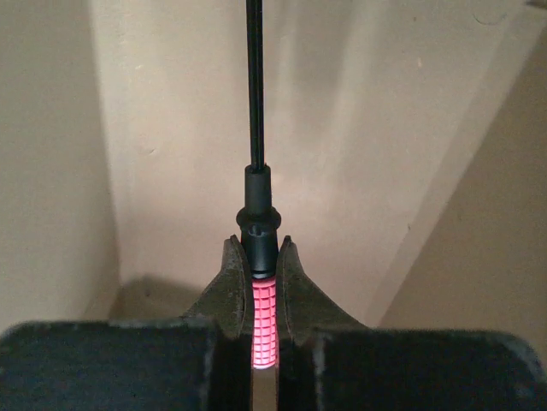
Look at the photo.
> Please compute the straight-line distance between the point at x=362, y=318 and the point at x=507, y=44. Use mm. Number only.
190
> Please compute the straight-line distance between the point at x=108, y=36 and the point at x=254, y=241. Use mm. Number only.
133
> Please compute the straight-line distance between the point at x=397, y=321 and the point at x=497, y=187. Use mm. Number only.
110
